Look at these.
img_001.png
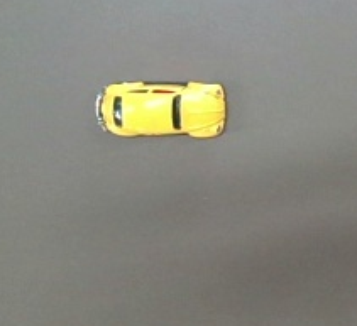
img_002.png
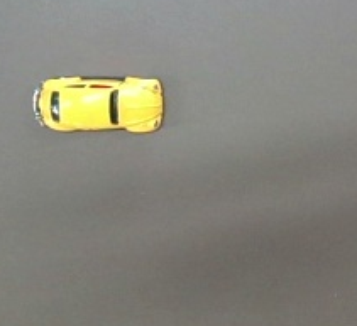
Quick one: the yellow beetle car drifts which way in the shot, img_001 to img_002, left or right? Left
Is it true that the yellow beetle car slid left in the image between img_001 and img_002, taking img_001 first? Yes
